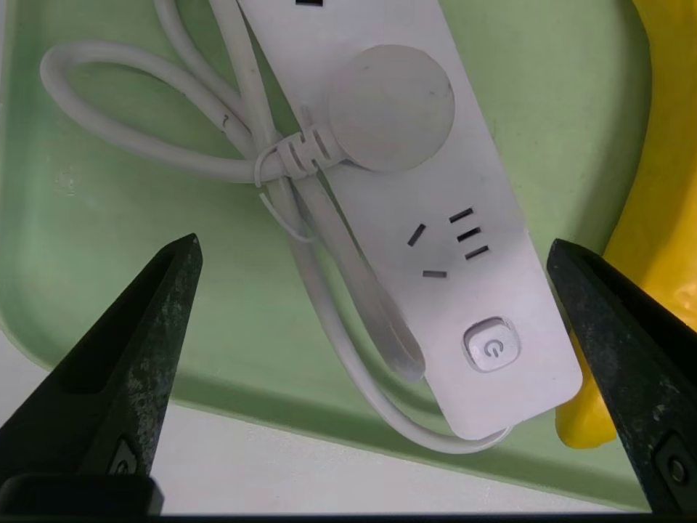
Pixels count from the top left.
How much is the distance from pixel [456, 489] to pixel [72, 322] in metres?
0.175 metres.
Checking: how far is pixel [246, 467] from my camera right now in metres?
0.200 metres.
How far does pixel [96, 154] sit from pixel [444, 410] in metres?
0.149 metres.
How far away from the viewer does pixel [96, 154] sit in metres?
0.161 metres.
pixel [340, 160] or pixel [444, 410] nearer to camera
Pixel [340, 160].
Between pixel [72, 322] and pixel [456, 489], how much farther out is the latter in metres?
0.029 metres.
Let me know the depth of pixel [205, 187]. (Unit: metres)
0.165 metres.
